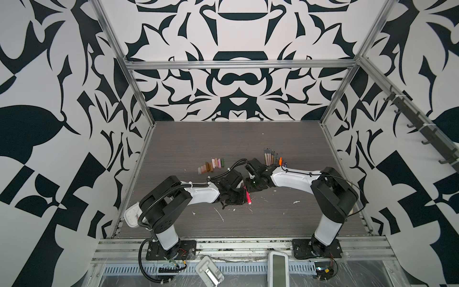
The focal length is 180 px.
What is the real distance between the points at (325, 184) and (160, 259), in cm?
68.7
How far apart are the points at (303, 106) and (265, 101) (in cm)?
26.5
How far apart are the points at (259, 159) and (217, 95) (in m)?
0.469
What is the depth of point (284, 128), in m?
1.237
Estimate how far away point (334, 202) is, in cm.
47.6
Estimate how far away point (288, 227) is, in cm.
81.1
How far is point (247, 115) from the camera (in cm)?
124.9
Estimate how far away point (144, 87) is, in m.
1.067
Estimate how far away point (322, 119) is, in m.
1.251
